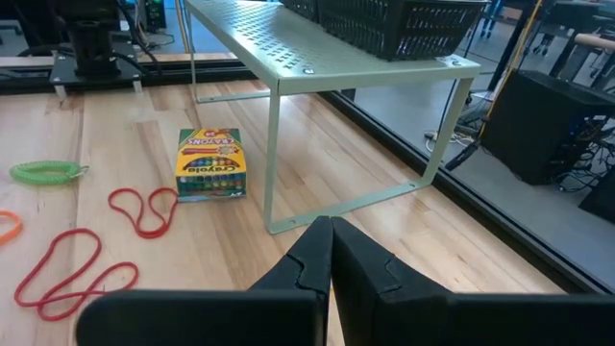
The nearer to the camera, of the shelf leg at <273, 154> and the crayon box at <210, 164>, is the shelf leg.
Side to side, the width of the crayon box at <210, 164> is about 7.2 cm.
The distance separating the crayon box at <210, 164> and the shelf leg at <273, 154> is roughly 11.3 cm.
